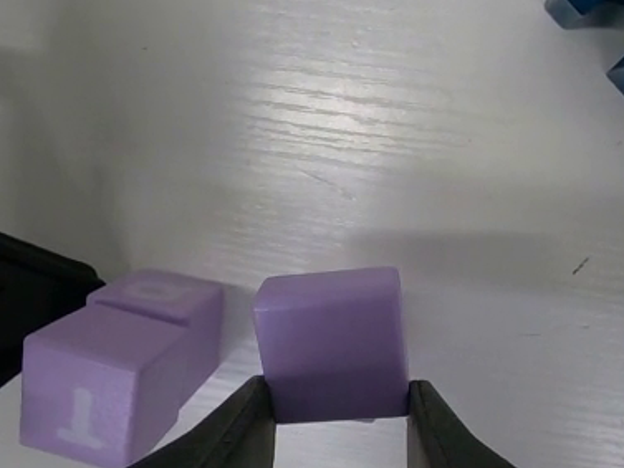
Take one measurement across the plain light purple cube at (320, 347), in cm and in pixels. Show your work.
Physical size ≈ 2.9 cm
Endpoints: (260, 353), (402, 341)
Size in the image = √((402 − 260)² + (353 − 341)²) = 143 px
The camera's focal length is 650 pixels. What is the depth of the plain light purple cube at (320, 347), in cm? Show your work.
Distance from the camera = focal length × physical size / size in the image = 650 × 2.9 / 143 = 13.2 cm
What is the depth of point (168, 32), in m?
0.181
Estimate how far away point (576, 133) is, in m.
0.172
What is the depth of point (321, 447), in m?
0.212
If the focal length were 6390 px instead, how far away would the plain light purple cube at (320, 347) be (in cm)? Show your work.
Distance from the camera = focal length × physical size / size in the image = 6390 × 2.9 / 143 = 129.6 cm
